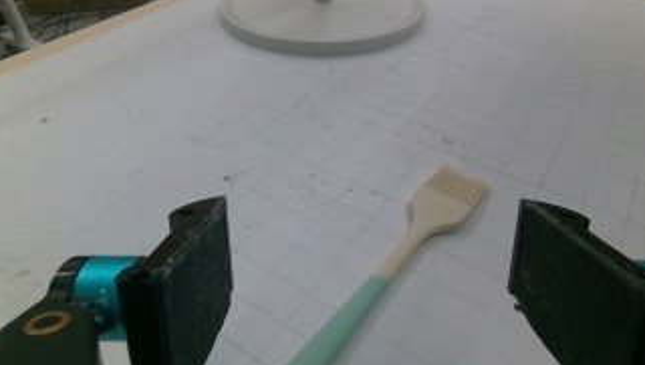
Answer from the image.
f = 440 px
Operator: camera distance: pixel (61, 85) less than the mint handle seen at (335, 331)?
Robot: No.
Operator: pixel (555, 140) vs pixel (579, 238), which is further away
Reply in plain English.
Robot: It would be pixel (555, 140).
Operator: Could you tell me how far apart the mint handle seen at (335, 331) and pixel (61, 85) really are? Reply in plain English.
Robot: 12.0 inches or so.
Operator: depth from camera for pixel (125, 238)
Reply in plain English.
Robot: Estimated at 9.1 inches.
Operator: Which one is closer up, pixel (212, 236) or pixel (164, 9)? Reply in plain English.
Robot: Pixel (212, 236), it seems.
